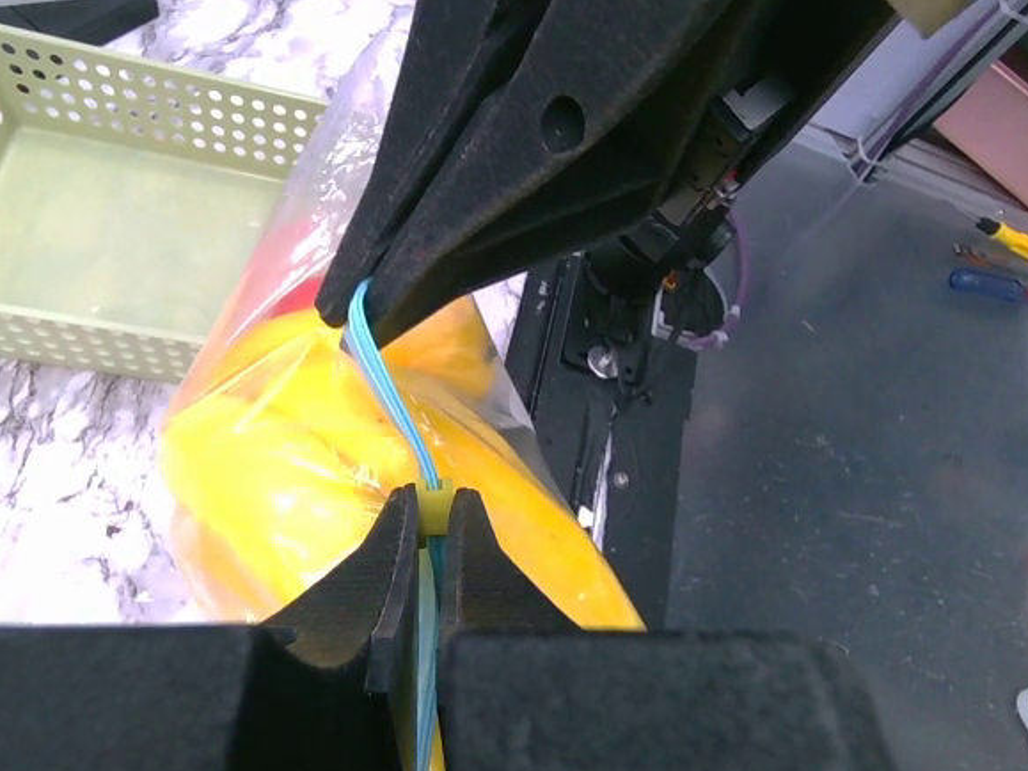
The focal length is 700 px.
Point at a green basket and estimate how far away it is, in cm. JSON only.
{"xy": [77, 89], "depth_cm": 48.9}
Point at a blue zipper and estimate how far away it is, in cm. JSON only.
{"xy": [395, 402], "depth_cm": 15.1}
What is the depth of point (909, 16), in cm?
8.3
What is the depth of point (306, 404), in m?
0.170
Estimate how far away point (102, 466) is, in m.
0.438
